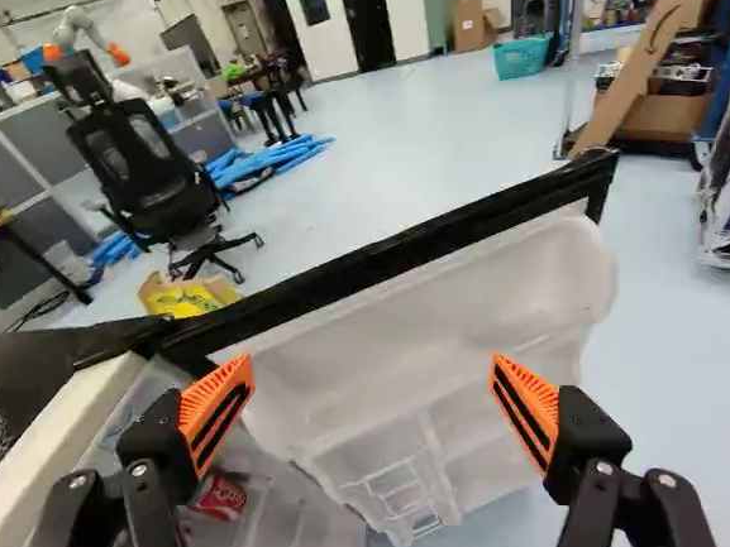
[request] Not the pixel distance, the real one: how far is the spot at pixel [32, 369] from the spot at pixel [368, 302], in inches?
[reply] 12.7
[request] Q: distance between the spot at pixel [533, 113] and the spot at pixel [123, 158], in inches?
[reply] 115.2
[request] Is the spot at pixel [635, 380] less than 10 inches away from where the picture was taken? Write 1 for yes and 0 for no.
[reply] 0
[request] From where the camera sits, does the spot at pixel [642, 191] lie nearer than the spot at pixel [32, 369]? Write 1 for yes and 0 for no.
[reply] 0
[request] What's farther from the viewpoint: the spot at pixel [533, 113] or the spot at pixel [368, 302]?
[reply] spot at pixel [533, 113]
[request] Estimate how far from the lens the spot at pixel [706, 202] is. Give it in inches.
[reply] 44.7
